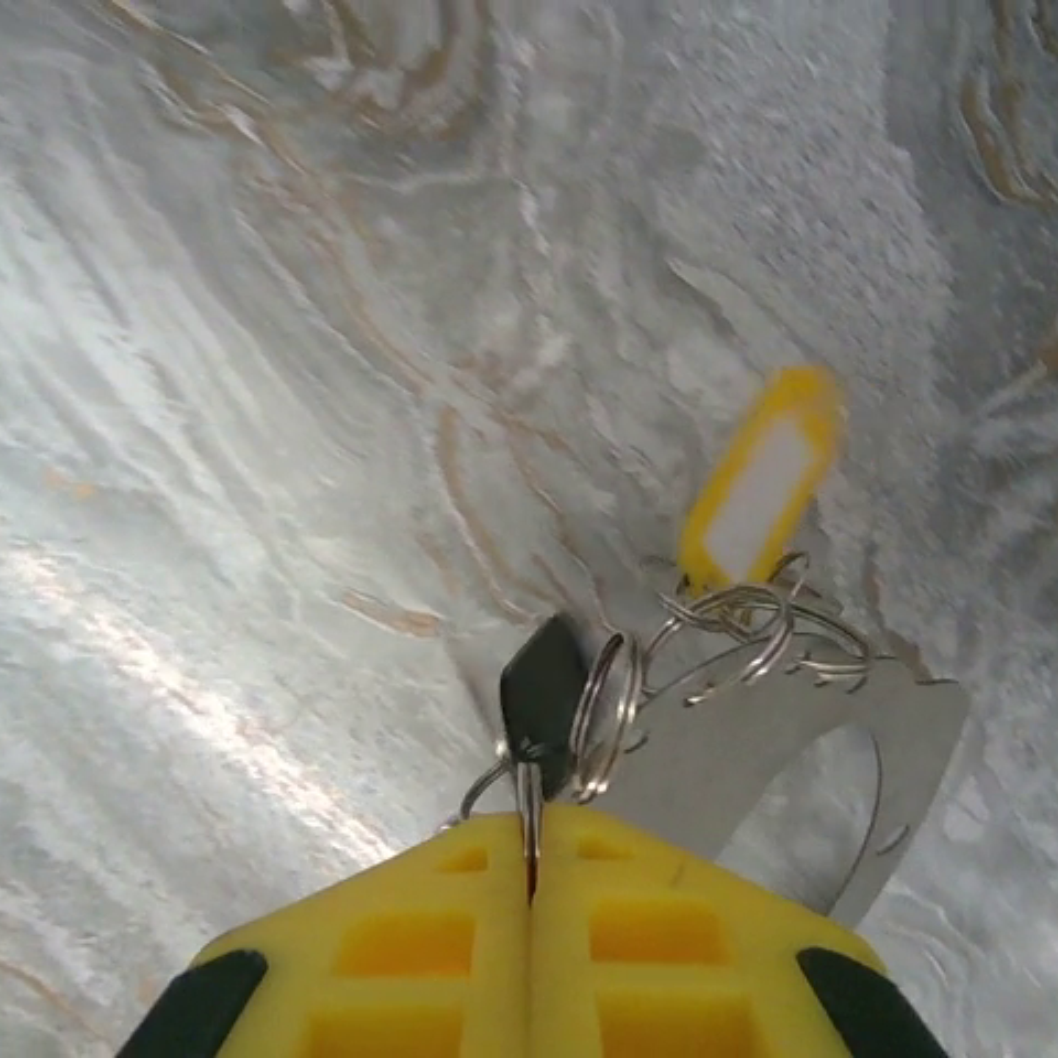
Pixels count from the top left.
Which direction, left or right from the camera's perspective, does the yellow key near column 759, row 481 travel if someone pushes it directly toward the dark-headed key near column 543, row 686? left
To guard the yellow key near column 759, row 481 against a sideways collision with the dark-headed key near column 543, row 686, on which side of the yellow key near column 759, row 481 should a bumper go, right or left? left
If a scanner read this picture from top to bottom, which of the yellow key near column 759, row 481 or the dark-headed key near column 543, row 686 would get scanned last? the dark-headed key
